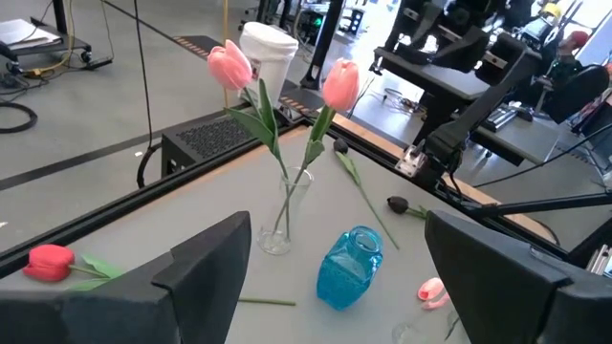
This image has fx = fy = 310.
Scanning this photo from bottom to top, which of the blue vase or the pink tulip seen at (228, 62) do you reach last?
the pink tulip
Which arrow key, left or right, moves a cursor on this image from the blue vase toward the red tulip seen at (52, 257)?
left
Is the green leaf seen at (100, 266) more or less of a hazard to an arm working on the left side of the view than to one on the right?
more
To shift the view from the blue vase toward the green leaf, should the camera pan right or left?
left
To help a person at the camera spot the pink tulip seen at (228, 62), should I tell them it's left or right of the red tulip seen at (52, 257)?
right
